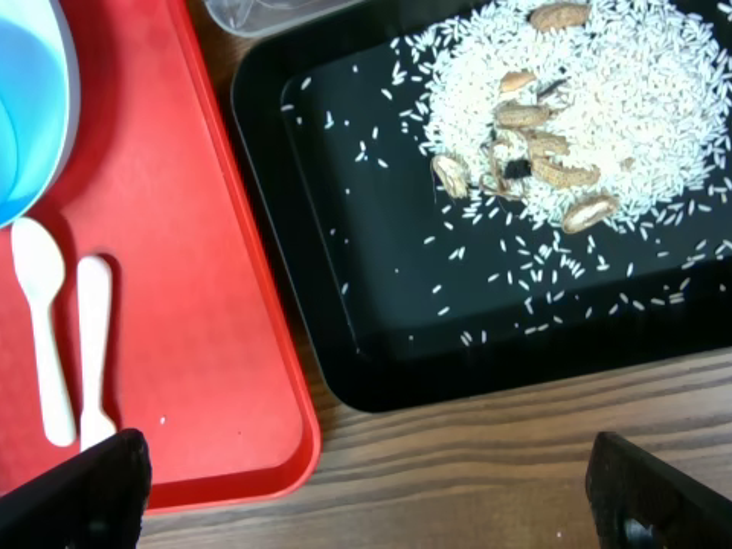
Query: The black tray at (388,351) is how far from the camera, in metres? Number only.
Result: 0.284
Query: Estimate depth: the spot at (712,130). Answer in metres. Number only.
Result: 0.226
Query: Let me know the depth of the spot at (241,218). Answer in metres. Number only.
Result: 0.275
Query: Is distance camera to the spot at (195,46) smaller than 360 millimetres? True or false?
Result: true
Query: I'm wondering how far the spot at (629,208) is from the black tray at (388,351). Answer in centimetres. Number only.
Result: 14.6
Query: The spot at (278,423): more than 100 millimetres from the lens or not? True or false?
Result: true
